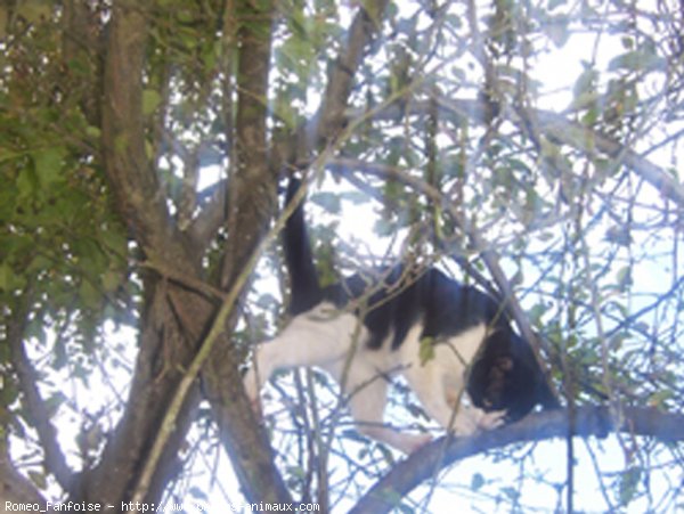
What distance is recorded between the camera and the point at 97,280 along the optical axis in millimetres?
2660

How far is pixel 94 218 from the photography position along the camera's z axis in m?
2.68

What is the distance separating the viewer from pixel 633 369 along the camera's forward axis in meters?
2.68

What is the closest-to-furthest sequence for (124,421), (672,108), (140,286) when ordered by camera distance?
(672,108), (124,421), (140,286)

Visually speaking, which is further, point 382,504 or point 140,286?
point 140,286

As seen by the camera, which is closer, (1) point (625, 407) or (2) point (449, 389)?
(1) point (625, 407)

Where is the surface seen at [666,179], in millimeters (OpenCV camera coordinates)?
(832, -199, 2357)

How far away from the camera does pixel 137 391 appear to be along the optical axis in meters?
2.63

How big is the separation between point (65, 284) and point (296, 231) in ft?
2.59

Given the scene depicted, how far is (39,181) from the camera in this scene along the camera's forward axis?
2217 mm

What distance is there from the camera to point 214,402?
2.43 meters

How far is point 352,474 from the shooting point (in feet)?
9.22

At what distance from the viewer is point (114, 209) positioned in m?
2.68

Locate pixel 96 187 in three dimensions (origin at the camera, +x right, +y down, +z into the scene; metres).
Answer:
(-0.78, -0.22, 2.93)

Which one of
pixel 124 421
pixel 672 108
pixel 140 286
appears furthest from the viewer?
pixel 140 286

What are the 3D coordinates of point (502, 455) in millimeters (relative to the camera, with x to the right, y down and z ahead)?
(510, 632, 2926)

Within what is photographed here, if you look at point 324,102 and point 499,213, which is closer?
point 499,213

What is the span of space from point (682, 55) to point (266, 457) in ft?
4.66

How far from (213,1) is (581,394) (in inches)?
70.6

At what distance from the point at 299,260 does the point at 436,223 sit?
1.21 m

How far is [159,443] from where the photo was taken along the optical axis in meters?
1.48

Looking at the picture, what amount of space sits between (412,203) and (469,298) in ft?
2.94

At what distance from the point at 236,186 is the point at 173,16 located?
48 centimetres
